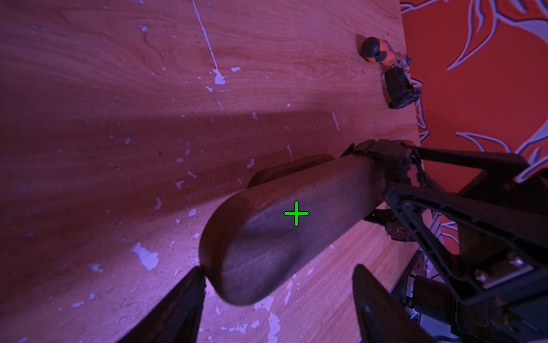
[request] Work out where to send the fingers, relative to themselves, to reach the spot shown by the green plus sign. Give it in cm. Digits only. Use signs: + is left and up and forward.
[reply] -1.0, 2.4, 1.5
